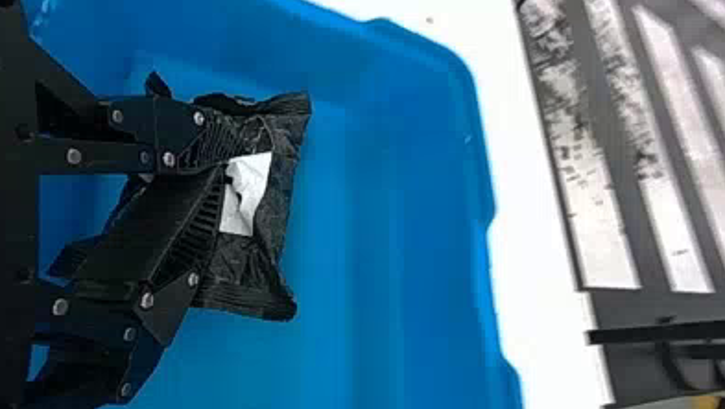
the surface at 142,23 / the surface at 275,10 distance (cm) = 7
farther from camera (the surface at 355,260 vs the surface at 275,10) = surface at 355,260
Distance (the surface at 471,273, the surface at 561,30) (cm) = 253
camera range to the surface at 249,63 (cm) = 25
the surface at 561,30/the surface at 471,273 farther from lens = surface at 561,30
